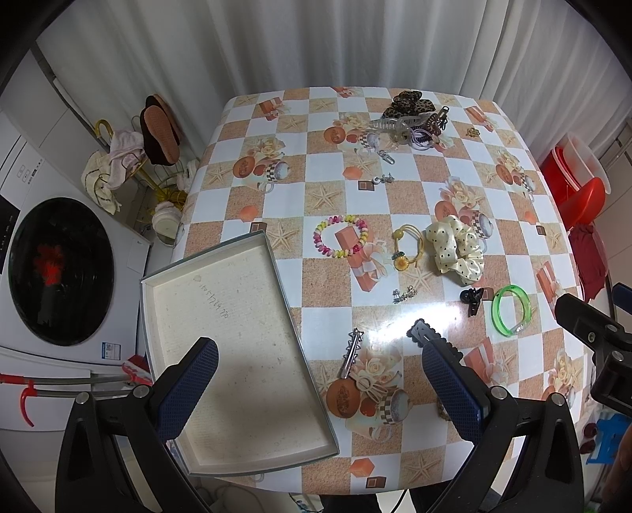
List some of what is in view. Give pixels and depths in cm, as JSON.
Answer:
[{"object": "empty tray", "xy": [236, 339], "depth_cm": 29.4}]

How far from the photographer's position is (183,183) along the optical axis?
0.864 metres

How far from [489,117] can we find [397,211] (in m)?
0.440

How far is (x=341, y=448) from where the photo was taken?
0.246 meters

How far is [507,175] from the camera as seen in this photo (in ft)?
1.176

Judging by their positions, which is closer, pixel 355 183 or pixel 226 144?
pixel 355 183

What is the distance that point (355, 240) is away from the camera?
335 mm

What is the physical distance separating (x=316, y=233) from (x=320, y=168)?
0.418 feet

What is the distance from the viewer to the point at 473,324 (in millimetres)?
282

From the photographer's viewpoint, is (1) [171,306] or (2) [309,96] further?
(2) [309,96]

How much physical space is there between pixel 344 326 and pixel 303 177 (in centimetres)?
24.2

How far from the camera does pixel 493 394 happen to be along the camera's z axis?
0.061 meters

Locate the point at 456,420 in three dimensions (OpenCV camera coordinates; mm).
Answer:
(52, 57, 69)

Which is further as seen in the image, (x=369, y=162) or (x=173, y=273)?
(x=369, y=162)

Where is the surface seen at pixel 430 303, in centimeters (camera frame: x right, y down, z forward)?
(14.8, 4.5, 29.8)

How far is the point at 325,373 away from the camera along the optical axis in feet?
0.921

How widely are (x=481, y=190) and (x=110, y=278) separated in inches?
46.68

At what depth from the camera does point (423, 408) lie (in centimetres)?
25.4
